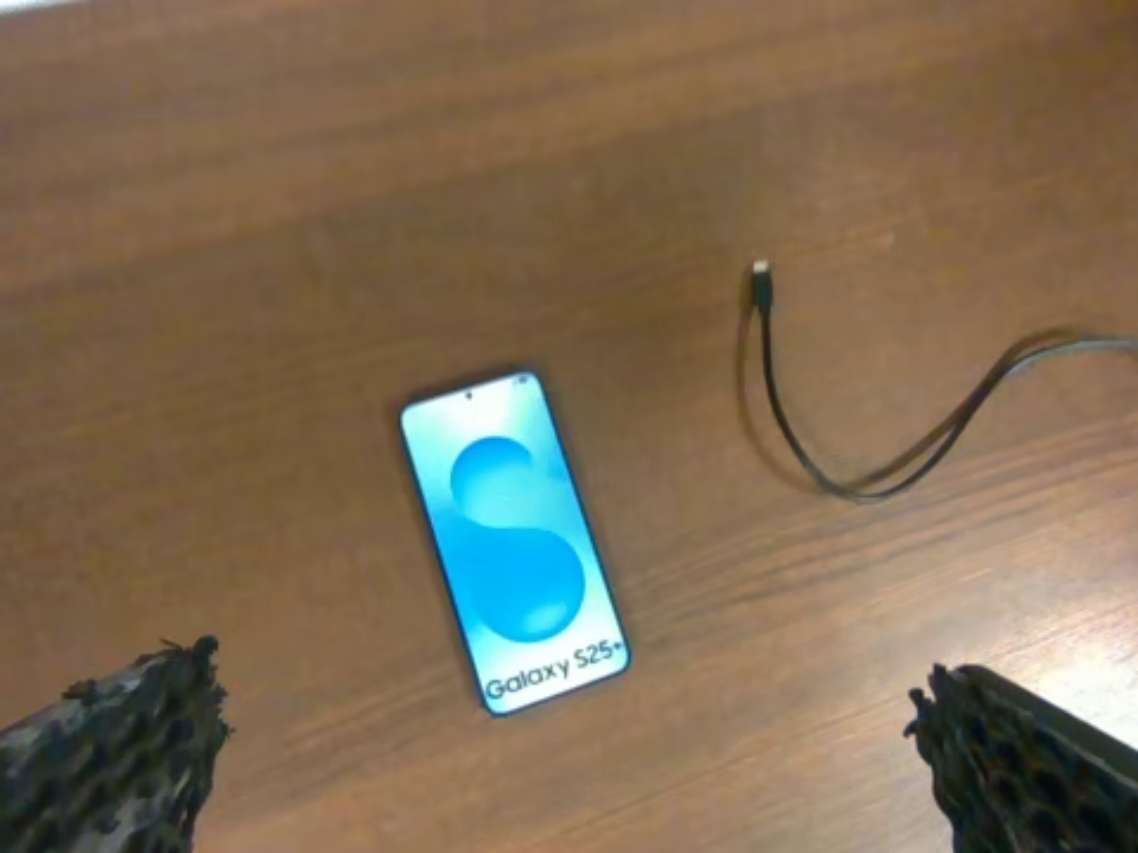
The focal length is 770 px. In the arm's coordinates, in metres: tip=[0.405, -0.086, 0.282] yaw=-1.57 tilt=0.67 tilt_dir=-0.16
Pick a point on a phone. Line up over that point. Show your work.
Phone: pixel (541, 626)
Going straight down, the gripper lands at: (507, 616)
Gap right in the image ~ 0.016 m
Gap up in the image ~ -0.005 m
Image right, in the arm's axes = (cos(yaw), sin(yaw)) = (cos(-1.57), sin(-1.57)) = (0.001, -1.000)
Image up, in the arm's axes = (-sin(yaw), cos(yaw)) = (1.000, 0.001)
Move = gap right * image right + gap up * image up = 0.016 * (0.001, -1.000) + (-0.005) * (1.000, 0.001) = (-0.005, -0.016) m
New position = tip + move = (0.405, -0.086) + (-0.005, -0.016) = (0.400, -0.102) m
Distance to move = sqrt((-0.005)**2 + (-0.016)**2) = 0.017 m
Lined up to begin with (within 0.02 m)? 0.017 < 0.02, so yes
